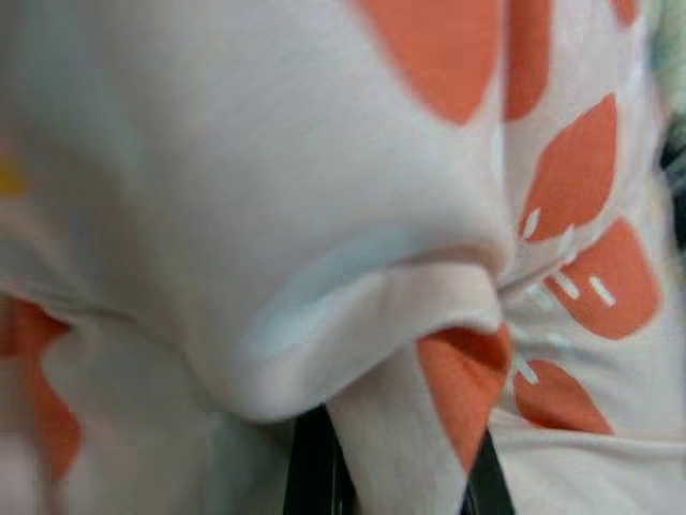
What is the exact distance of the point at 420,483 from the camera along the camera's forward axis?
0.061 meters

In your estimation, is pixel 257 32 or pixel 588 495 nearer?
pixel 257 32

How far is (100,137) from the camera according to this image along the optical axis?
7.3 cm

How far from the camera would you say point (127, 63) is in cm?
6.7

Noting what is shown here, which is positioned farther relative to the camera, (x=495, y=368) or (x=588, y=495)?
(x=588, y=495)

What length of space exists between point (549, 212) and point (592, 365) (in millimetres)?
48

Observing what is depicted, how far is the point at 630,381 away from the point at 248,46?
116 mm

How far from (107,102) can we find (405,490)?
0.246 ft

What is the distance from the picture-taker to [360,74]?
72 millimetres

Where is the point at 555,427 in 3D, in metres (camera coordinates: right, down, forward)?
(0.050, 0.040, 0.102)

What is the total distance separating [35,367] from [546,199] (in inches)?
3.94

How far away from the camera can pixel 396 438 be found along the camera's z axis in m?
0.061

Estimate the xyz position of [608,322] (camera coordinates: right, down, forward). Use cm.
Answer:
(6.5, 1.6, 10.7)

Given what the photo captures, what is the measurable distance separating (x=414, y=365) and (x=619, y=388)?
3.13 inches

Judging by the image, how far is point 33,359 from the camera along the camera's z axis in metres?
0.082

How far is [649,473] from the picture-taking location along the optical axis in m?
0.103

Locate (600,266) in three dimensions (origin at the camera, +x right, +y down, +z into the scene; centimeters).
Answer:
(6.3, 0.2, 10.7)

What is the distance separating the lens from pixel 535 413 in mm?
103

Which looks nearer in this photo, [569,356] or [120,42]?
[120,42]

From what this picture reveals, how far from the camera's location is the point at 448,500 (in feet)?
0.194
